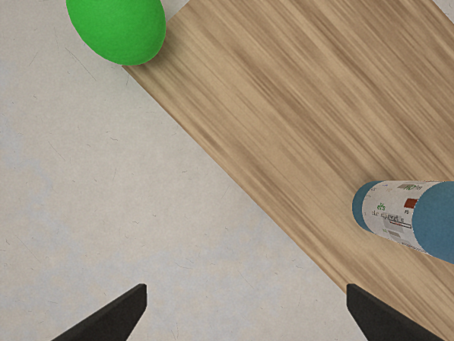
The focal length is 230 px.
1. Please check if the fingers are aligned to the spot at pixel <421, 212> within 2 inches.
no
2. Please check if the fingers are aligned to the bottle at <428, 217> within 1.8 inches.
no
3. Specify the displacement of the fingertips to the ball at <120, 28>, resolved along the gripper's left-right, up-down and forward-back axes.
left 3 inches, then up 5 inches, then forward 2 inches
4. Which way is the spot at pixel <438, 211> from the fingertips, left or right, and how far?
right 4 inches
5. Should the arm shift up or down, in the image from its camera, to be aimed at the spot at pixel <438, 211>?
up
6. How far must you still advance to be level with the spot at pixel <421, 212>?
1 inch
